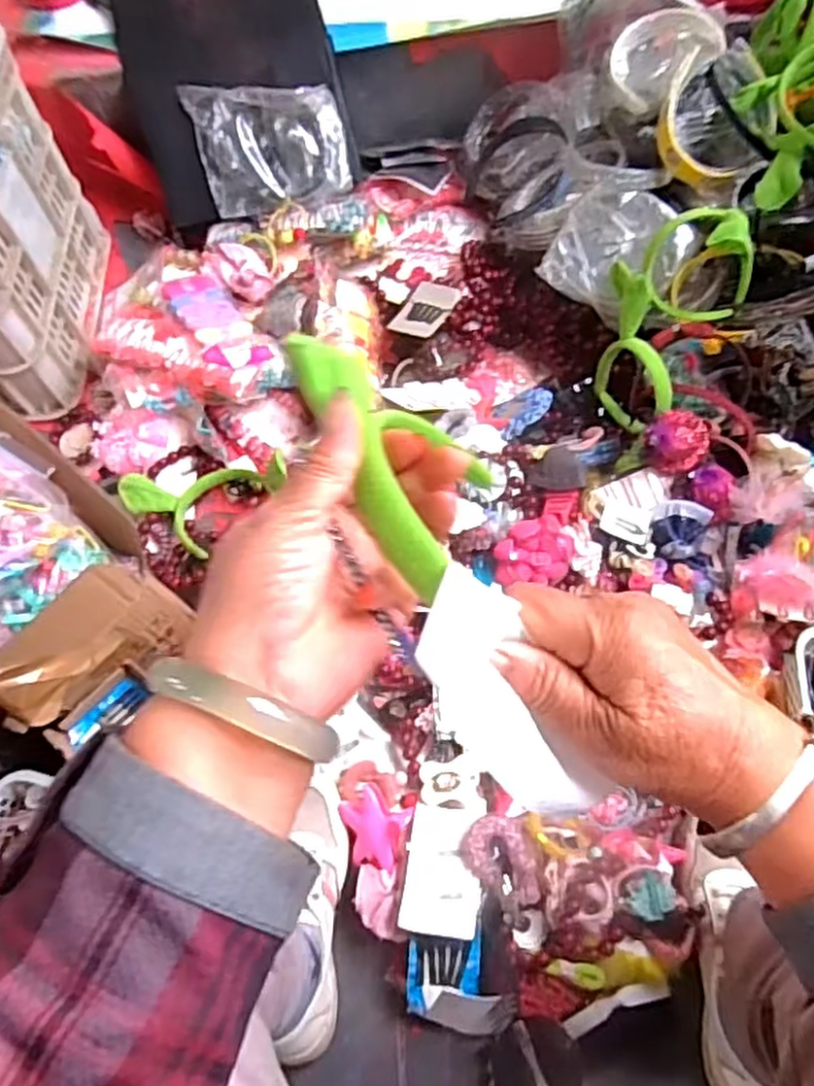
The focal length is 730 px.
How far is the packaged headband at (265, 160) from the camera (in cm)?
97.2
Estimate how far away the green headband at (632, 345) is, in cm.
84.5
